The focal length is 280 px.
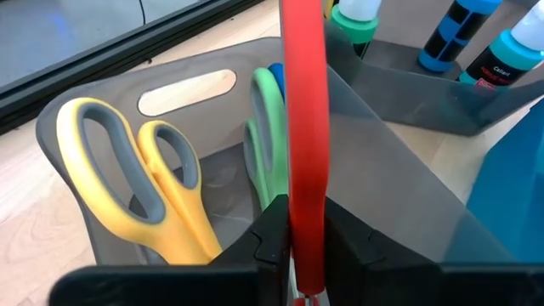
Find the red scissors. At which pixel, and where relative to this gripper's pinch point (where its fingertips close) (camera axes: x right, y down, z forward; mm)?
[303, 135], offset (-3, -24, -42)

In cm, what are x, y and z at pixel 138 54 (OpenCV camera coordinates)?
(-12.2, -9.1, 24.5)

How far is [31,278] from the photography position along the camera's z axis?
0.150 meters

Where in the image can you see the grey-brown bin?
(195,81)

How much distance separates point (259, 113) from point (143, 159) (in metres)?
0.066

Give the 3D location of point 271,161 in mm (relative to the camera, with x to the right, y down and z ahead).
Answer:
(-1, 2, 134)

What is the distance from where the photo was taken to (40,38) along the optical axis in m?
1.480

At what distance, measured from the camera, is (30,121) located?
0.203 meters

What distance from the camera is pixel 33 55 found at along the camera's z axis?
55.44 inches

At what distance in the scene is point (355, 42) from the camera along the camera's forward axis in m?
0.189

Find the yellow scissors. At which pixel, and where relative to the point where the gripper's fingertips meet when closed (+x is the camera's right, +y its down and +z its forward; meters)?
(139,191), offset (-0.068, -0.004, 0.009)

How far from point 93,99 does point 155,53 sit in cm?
14.8

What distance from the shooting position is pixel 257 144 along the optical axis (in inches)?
6.47

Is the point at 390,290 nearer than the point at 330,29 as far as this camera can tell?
Yes

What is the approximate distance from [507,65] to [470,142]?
0.073 metres

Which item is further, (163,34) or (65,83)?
(163,34)

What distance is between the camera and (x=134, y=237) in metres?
0.107

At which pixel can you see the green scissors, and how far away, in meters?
[268,149], 0.141 meters

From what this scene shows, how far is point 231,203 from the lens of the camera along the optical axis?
188 millimetres

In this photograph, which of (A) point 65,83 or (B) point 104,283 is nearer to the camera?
(B) point 104,283
